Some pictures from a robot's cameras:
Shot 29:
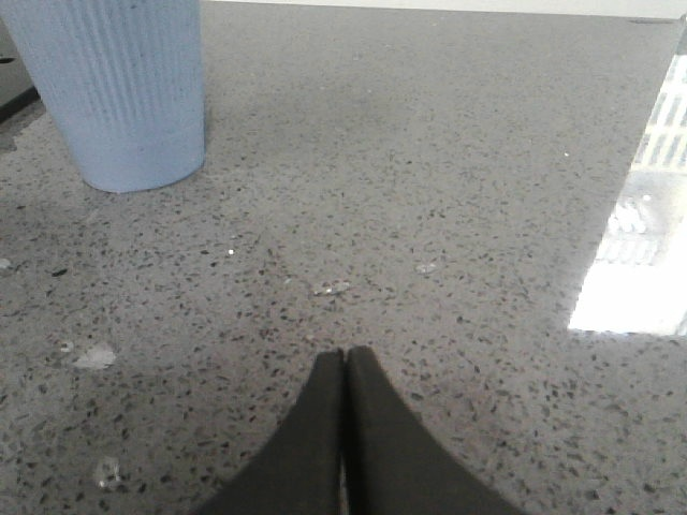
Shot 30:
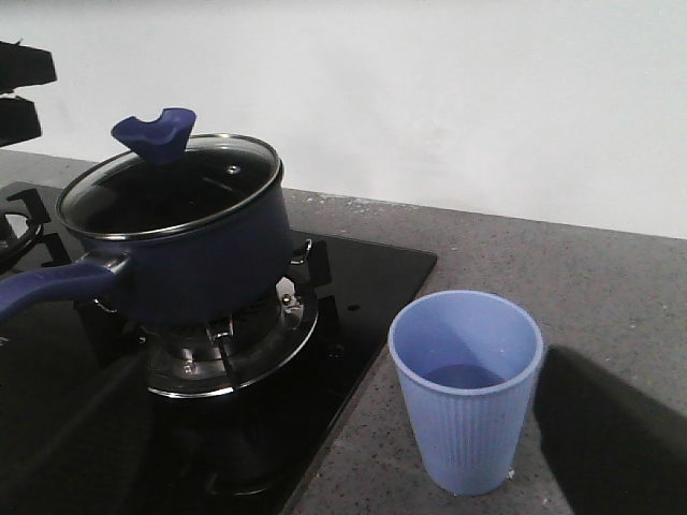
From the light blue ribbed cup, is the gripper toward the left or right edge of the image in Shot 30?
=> Left
